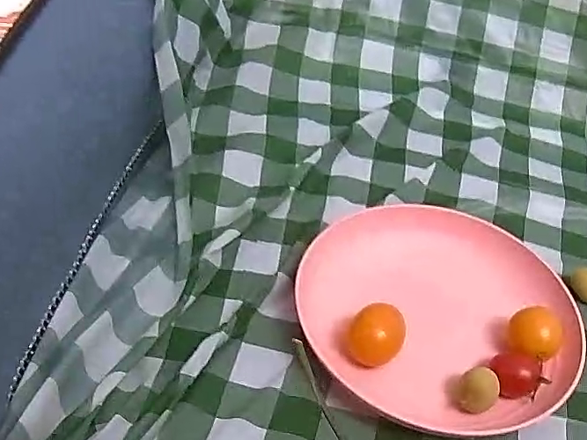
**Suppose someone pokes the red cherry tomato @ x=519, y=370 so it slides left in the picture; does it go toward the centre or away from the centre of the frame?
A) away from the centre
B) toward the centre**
B

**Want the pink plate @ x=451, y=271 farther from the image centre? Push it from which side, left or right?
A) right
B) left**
B

